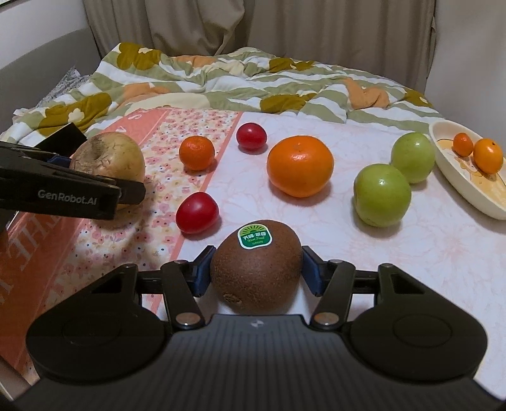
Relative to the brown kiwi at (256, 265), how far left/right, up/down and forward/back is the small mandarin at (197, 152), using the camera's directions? Left 6cm, up 7cm, forward 11cm.
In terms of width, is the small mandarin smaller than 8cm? Yes.
